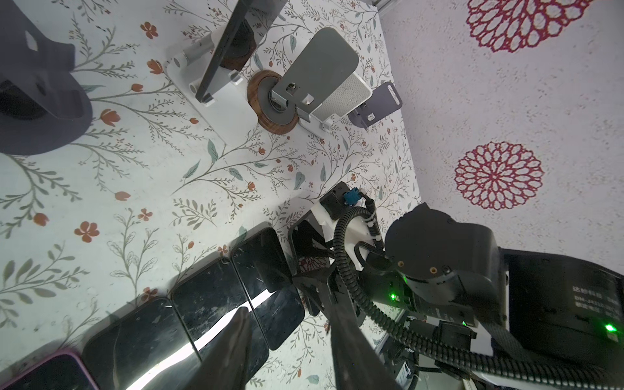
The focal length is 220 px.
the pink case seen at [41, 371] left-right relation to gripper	Left.
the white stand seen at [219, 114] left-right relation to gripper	Left.
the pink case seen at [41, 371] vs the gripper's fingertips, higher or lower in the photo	Lower.
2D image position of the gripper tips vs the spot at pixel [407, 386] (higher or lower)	Higher.
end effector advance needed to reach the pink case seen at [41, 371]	3.3 centimetres.
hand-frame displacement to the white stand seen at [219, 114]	9.2 centimetres left, 4.6 centimetres up, 23.5 centimetres forward.
